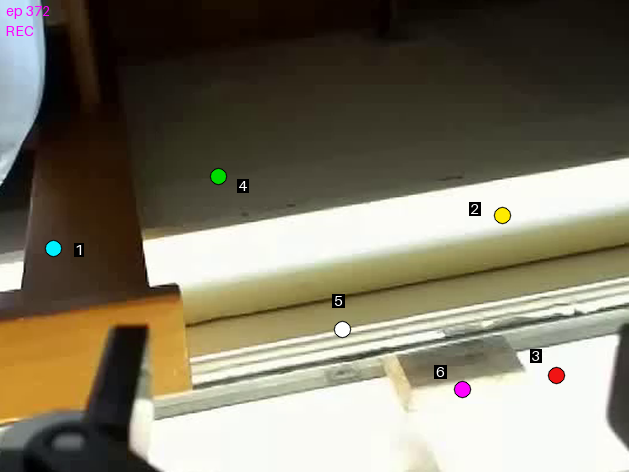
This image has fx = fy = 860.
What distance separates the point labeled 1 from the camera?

Approx. 20.3 inches.

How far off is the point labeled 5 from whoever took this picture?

Approx. 29.0 inches.

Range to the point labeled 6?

Approx. 30.1 inches.

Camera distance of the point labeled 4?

Approx. 29.3 inches.

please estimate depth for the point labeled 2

Approx. 29.5 inches.

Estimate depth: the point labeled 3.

Approx. 32.4 inches.

